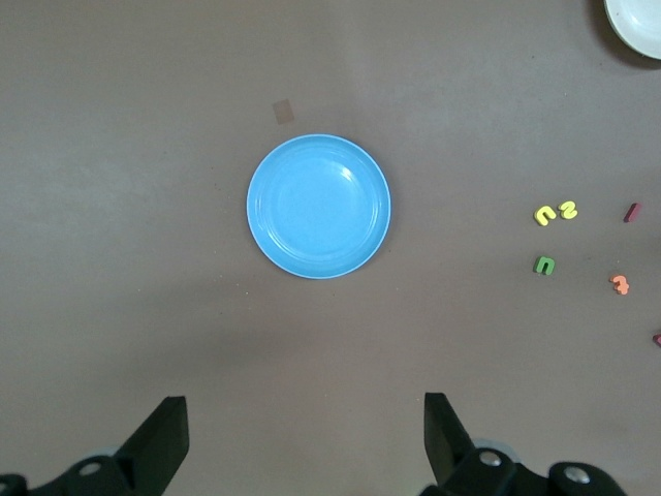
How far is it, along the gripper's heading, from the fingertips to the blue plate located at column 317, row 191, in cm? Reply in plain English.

For the fingertips to be even with the blue plate located at column 317, row 191, the arm must advance 40.8 cm.

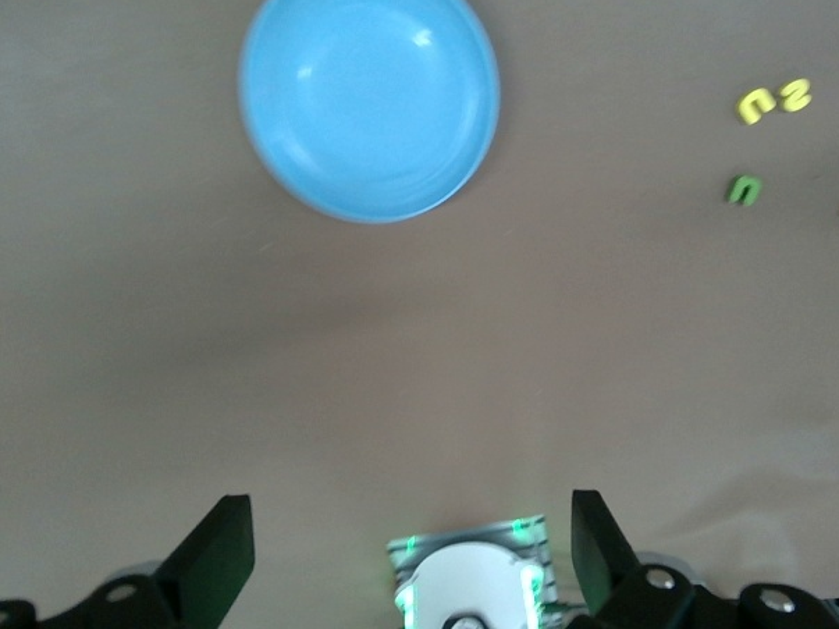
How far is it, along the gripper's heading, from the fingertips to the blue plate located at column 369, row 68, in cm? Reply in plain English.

For the fingertips to be even with the blue plate located at column 369, row 68, the arm must advance 28.2 cm.

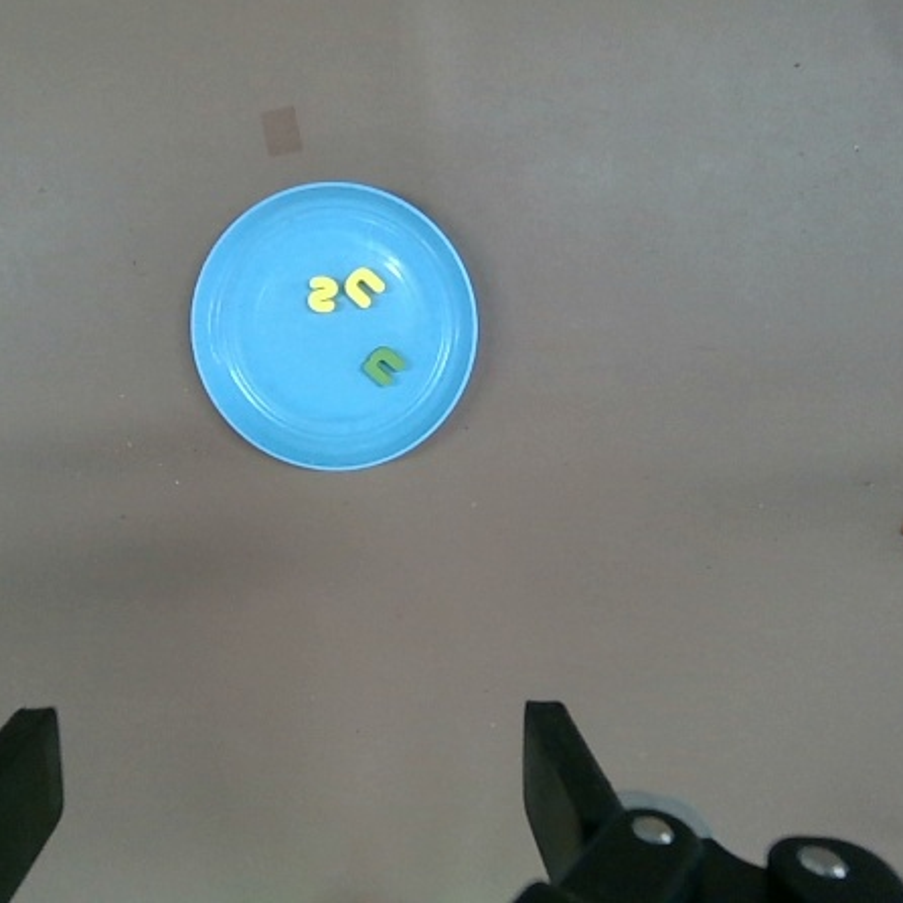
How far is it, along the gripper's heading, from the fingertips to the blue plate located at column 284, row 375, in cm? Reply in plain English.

For the fingertips to be even with the blue plate located at column 284, row 375, the arm must advance 40.5 cm.

